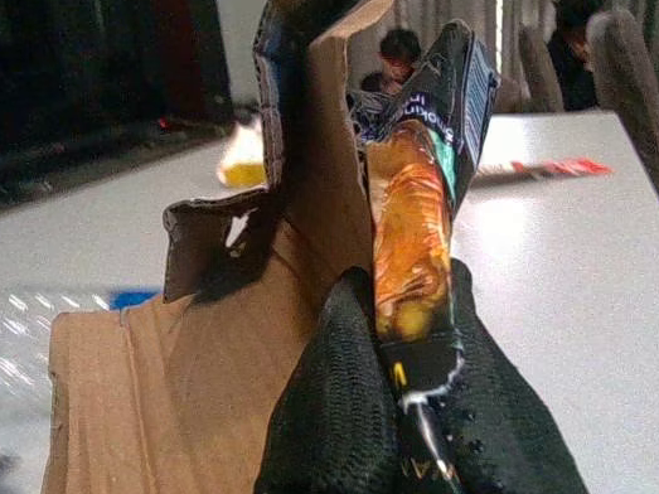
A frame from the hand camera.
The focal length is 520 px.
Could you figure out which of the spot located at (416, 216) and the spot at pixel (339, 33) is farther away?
spot at pixel (339, 33)
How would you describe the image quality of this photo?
Grainy and slightly blurry, with glare.
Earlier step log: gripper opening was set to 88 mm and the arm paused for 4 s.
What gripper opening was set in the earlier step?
The gripper opening was set to 88 mm.
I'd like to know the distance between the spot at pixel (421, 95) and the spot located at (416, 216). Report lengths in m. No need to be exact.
0.03
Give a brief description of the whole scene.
Black gripper fingers hold a crumpled, mostly dark printed package next to a torn piece of brown cardboard. Behind them is a pale tabletop with a few colourful items on it. Further back are chairs, curtains and people, with a large dark panel at the upper left.
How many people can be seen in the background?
Two people can be seen in the background.
